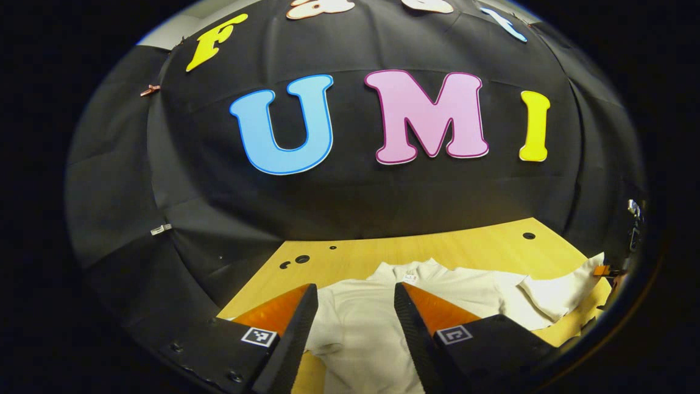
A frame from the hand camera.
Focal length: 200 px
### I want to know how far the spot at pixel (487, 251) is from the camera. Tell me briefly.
The depth is 475 mm.

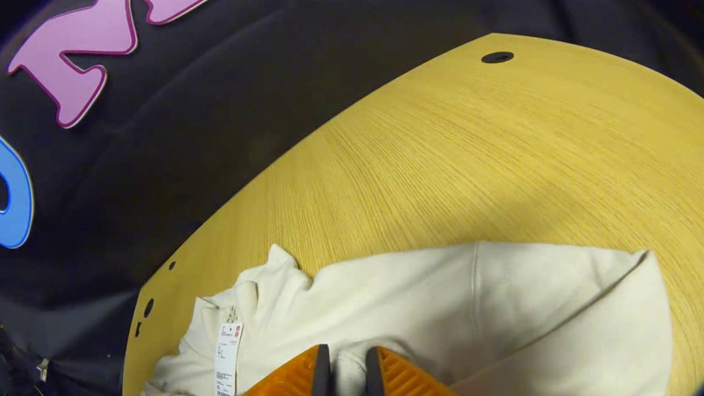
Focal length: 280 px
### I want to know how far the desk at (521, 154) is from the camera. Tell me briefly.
The depth is 219 mm.

